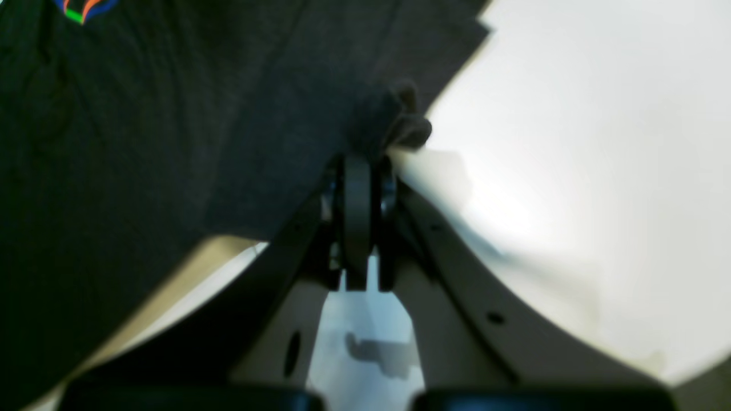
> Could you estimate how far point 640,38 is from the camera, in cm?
Roughly 15 centimetres.
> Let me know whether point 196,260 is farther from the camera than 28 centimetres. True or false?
false
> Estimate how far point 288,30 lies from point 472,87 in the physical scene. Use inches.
It comes to 4 inches.
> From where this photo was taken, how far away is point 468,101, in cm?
17 centimetres, roughly.
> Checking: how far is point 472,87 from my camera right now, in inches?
7 inches, roughly.
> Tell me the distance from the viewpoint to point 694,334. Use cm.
It's about 15 centimetres away.
